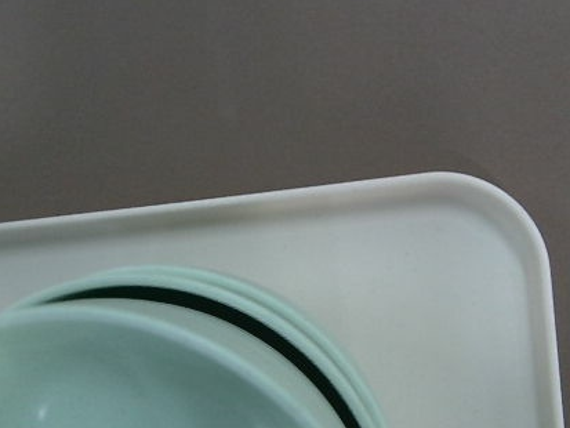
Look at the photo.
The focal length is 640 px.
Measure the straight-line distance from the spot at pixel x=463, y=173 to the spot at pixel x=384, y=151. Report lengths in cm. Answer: About 2.8 centimetres, straight-line.
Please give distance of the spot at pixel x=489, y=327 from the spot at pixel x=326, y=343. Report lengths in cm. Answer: ~5.6 centimetres
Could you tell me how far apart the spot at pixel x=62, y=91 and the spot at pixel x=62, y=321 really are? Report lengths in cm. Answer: Just about 9.2 centimetres.
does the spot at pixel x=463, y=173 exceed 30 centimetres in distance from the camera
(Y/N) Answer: N.
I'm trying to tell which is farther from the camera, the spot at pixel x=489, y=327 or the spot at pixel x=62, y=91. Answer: The spot at pixel x=62, y=91 lies farther out.
